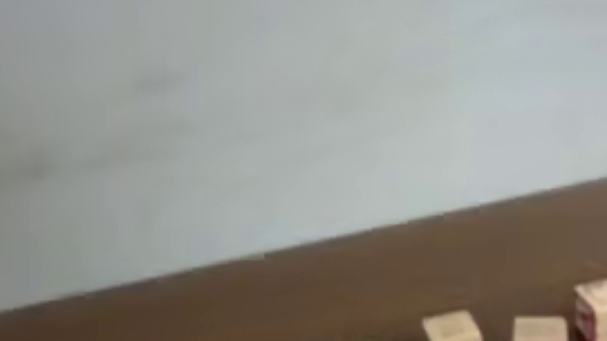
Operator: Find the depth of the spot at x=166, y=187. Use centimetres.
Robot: 62.8 cm.
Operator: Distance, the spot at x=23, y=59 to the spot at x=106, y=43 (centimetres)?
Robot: 6.7 cm.
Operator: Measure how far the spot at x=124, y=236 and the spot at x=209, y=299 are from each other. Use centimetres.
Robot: 10.2 cm.
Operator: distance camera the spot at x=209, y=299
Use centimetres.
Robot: 60.1 cm.
